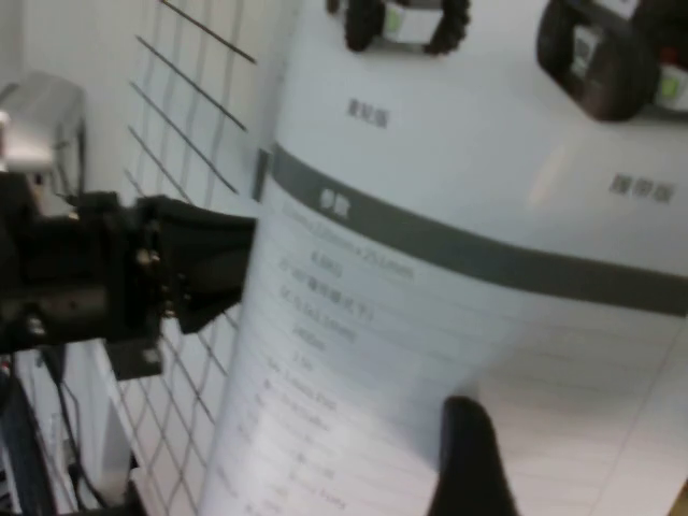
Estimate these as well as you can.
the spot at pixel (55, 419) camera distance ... 943 mm.
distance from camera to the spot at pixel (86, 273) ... 301 mm.
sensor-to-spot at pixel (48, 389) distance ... 974 mm.
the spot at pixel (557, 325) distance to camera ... 113 mm.
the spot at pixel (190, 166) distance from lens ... 502 mm.
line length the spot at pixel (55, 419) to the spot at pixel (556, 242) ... 971 mm.
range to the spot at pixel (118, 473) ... 747 mm.
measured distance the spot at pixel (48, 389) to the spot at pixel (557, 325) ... 994 mm.
